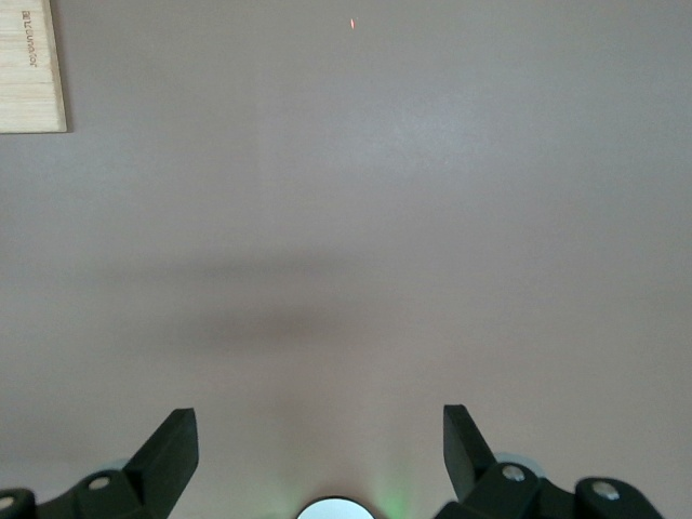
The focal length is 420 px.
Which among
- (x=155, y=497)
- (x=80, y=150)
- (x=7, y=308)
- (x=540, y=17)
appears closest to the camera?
(x=155, y=497)

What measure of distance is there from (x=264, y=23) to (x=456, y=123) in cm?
30.1

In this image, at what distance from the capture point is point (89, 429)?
68.8 cm

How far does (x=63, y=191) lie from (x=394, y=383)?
1.907 ft

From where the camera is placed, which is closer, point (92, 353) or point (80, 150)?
point (80, 150)

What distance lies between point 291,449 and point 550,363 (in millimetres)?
440

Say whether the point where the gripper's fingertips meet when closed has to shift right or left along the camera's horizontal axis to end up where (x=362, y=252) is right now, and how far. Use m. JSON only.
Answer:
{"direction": "right", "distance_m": 0.032}

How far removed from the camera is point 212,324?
651 mm

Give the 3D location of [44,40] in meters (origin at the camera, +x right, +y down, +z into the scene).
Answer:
(-0.421, -0.306, 0.575)

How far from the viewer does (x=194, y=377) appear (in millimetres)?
668

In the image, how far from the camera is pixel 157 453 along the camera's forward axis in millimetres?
119

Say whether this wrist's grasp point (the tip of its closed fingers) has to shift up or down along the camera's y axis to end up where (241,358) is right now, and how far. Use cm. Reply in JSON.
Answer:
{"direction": "down", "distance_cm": 9.4}

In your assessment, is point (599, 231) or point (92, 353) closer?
point (599, 231)

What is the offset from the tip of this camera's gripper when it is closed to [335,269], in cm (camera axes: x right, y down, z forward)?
(-0.9, -4.7, 46.9)

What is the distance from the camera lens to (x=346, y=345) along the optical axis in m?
0.654

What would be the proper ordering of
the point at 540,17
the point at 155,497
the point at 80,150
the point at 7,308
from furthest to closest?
the point at 7,308, the point at 80,150, the point at 540,17, the point at 155,497

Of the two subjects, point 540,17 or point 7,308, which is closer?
point 540,17

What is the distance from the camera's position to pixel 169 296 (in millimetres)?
644

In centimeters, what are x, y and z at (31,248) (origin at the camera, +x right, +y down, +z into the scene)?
(-48.4, -2.0, 63.3)

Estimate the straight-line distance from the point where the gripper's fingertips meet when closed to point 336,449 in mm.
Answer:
580

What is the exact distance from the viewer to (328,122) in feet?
1.948

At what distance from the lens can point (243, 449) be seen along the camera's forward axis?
0.690 metres

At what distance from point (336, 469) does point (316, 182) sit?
47.1cm

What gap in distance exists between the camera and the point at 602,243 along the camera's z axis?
24.36 inches

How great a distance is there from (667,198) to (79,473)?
40.61 inches

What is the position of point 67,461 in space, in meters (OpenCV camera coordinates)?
(-0.474, 0.337, 0.699)

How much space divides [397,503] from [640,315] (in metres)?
0.496
